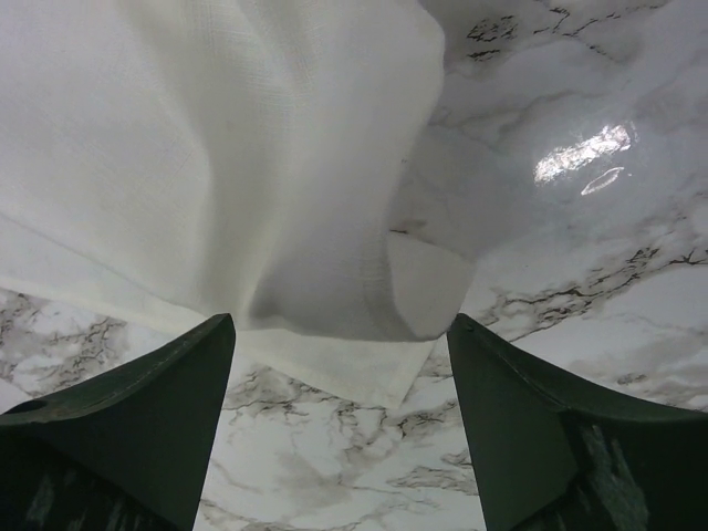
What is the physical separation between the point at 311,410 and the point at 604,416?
19.6 cm

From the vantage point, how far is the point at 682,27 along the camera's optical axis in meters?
0.124

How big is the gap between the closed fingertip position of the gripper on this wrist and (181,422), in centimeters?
6.0

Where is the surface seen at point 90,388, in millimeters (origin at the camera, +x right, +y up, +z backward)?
(-53, -24, -86)

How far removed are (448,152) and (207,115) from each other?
0.093 metres

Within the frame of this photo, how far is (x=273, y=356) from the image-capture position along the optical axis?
22.3 cm

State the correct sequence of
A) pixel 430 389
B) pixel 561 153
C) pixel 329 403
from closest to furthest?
pixel 561 153 → pixel 430 389 → pixel 329 403

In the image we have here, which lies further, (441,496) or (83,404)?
(441,496)

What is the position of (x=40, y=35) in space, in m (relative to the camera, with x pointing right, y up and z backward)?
(-0.123, 0.090, -0.167)

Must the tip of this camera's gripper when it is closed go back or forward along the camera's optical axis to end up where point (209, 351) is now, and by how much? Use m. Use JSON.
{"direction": "back", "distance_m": 0.024}

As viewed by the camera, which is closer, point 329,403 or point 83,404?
point 83,404

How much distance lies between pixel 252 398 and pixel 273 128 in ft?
0.498

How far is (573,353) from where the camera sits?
0.183 metres

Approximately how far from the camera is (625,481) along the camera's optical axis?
56 mm

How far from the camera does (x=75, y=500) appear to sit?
2.66 inches

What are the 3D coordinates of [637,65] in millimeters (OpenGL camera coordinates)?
(85, 61, -130)

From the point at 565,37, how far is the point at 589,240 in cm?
7.0

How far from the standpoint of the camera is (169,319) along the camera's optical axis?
8.93 inches

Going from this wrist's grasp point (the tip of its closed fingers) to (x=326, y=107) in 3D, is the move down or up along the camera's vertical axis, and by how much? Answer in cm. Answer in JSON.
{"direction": "up", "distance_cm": 7.5}

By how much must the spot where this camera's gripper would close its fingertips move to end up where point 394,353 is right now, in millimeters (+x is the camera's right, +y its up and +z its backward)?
(24, -21, -56)

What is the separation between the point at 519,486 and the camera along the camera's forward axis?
0.085 metres

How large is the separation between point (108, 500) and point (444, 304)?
127 mm

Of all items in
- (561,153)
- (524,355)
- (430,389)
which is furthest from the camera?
(430,389)

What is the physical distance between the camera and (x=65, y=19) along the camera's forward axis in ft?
0.531

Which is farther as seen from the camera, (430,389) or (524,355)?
(430,389)

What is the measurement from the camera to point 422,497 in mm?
254

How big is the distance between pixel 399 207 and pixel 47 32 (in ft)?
0.499
